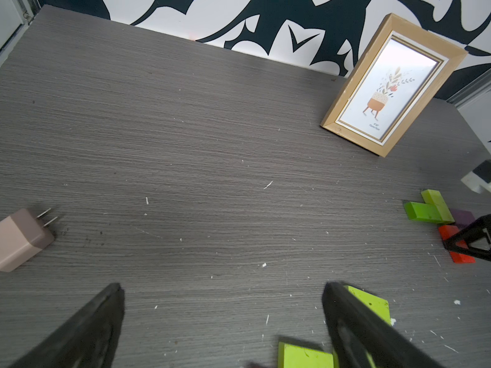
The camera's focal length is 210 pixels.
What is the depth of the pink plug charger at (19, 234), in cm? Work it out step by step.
True span: about 4.5 cm
Edges: (7, 216), (33, 255)
Span in pixels = sqrt((33 - 7)^2 + (255 - 216)^2) = 47 px
Depth = focal length * true span / span in pixels = 210 * 4.5 / 47 = 20.1 cm
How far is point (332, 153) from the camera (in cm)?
40.2
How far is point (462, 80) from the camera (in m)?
0.59
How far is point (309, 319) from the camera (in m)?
0.26
